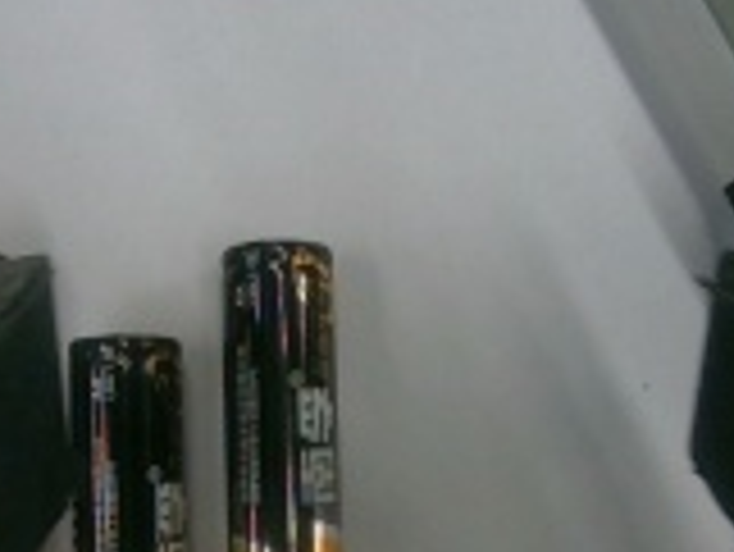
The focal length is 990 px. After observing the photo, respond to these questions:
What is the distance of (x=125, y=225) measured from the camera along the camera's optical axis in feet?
0.434

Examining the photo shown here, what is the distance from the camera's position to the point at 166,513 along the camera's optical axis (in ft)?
0.379

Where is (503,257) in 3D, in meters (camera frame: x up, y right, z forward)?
(0.002, 0.018, 0.132)

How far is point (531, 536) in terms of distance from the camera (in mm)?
125

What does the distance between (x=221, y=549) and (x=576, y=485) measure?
1.82 inches

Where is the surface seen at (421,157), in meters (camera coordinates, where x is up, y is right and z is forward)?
(0.016, 0.007, 0.134)

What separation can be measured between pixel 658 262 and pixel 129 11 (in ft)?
0.259

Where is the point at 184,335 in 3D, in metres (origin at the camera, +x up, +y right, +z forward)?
(-0.008, -0.024, 0.130)

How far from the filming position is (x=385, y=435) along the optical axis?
12.8 cm

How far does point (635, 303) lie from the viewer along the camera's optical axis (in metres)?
0.131

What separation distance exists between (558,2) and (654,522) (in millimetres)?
70

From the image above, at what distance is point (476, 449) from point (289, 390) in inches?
1.05

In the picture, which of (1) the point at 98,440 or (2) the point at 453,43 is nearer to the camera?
(1) the point at 98,440

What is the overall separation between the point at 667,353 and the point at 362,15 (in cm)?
6.0

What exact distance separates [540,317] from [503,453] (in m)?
0.018

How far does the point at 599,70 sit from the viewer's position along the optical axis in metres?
0.136

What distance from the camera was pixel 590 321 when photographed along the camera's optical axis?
0.427 feet

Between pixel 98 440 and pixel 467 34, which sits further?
pixel 467 34

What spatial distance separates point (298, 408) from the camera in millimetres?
118

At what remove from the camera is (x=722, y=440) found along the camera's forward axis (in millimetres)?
97
